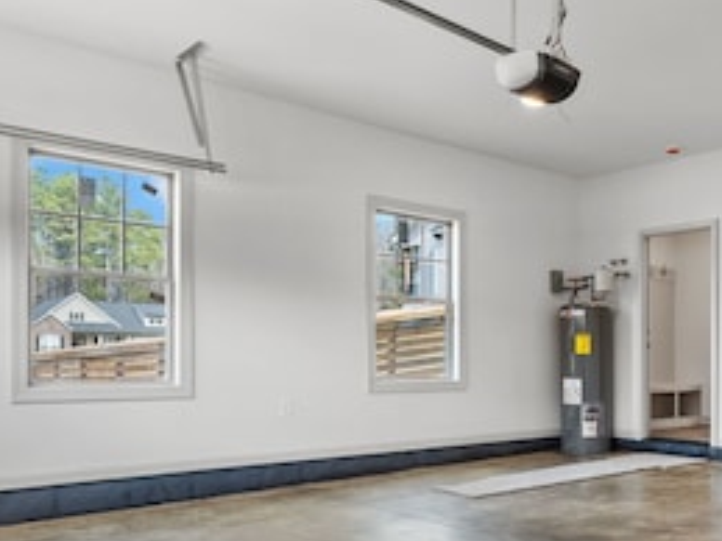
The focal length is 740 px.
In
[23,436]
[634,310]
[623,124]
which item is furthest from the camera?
[634,310]

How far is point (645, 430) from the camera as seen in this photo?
7349mm

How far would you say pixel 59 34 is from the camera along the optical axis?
556 cm

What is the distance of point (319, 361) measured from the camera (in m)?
6.43

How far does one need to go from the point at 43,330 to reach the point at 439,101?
128 inches

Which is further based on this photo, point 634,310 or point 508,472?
point 634,310

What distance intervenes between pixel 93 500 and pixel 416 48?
3.71 meters

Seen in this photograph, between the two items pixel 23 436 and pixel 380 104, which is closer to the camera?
pixel 23 436

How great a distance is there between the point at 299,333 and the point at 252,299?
18.2 inches

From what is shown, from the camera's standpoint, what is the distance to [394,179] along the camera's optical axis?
6997mm

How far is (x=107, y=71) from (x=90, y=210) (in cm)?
94

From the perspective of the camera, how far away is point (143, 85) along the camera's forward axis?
19.4 feet

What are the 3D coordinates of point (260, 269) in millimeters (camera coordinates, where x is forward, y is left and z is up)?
(6254, 701, -19)

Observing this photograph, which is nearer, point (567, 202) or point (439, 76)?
point (439, 76)

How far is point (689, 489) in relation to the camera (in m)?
5.14

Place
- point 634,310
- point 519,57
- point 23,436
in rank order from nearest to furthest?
point 519,57, point 23,436, point 634,310

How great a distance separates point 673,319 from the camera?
8949 mm

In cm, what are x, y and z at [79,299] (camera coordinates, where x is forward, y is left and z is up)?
(571, 180, -24)

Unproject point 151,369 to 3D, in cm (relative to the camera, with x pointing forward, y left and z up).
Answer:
(593, 143, -76)

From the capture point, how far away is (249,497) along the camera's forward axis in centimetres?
578

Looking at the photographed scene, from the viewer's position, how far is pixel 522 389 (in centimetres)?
759

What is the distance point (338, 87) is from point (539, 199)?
9.37 feet

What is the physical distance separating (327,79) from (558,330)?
3.64 m
